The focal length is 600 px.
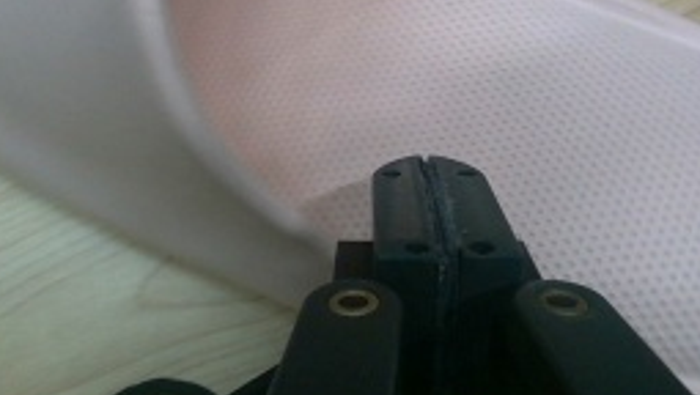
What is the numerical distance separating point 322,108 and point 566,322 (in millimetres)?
89

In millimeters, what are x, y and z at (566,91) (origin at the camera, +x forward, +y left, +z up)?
(140, -52, 25)

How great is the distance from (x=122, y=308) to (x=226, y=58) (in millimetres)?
67

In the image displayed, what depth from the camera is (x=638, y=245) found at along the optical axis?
0.387 feet

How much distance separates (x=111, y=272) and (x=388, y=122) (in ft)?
0.243

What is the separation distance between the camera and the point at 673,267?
114 millimetres

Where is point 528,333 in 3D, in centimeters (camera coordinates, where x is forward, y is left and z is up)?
(6.9, -2.1, -1.6)

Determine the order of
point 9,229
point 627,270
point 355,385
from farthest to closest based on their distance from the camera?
1. point 9,229
2. point 627,270
3. point 355,385

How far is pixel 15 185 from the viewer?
0.147m

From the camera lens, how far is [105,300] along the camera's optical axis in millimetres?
138

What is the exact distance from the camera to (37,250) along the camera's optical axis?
0.465 feet

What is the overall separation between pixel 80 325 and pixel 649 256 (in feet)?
0.405

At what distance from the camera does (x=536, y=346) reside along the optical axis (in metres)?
0.067

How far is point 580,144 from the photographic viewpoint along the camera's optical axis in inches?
5.22

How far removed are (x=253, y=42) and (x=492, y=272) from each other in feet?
0.334

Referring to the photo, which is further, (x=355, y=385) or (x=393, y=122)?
(x=393, y=122)

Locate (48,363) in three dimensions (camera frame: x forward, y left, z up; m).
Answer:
(0.134, 0.067, -0.037)

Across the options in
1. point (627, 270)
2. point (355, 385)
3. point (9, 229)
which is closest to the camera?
point (355, 385)

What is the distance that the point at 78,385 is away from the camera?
0.133m

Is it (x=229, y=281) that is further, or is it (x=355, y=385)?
(x=229, y=281)

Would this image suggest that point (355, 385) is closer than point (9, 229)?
Yes

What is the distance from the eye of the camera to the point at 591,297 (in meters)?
0.073

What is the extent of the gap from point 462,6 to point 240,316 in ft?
0.317
